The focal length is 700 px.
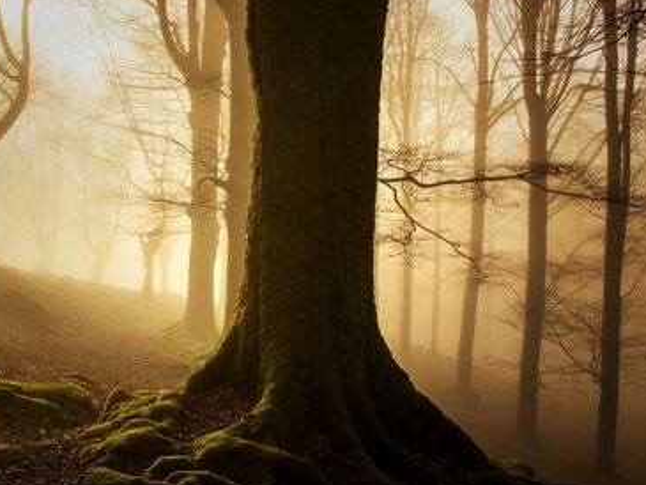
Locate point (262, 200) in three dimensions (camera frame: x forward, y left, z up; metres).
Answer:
(6.50, 0.56, 0.39)

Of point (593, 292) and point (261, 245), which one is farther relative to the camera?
point (593, 292)

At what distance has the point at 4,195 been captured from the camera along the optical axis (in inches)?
2379

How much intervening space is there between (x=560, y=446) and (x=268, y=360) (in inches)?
596

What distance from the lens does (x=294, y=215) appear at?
6272mm

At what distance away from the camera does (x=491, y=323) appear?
48.4 metres

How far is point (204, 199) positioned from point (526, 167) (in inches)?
323

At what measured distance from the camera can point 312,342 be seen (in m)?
6.13

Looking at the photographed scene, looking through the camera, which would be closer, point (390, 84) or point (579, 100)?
point (579, 100)

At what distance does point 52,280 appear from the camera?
27.2m

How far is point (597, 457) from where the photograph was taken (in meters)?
15.1

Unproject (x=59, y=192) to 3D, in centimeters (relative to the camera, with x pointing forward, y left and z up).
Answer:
(5586, 2129, 407)

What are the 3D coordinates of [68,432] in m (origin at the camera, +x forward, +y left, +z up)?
(6.55, 2.43, -1.81)

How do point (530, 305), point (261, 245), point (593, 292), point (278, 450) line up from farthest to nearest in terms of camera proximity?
point (593, 292) → point (530, 305) → point (261, 245) → point (278, 450)

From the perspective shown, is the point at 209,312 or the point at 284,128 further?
the point at 209,312

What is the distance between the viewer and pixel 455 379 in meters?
23.7

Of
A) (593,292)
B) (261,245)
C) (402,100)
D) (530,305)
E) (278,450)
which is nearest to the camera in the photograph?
(278,450)

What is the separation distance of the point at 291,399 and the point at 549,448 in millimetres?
13962

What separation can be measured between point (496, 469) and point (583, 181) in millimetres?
4918

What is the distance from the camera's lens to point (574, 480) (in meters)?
14.6

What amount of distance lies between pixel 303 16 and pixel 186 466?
13.1ft

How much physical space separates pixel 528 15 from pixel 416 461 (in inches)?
583

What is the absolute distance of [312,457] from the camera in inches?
225
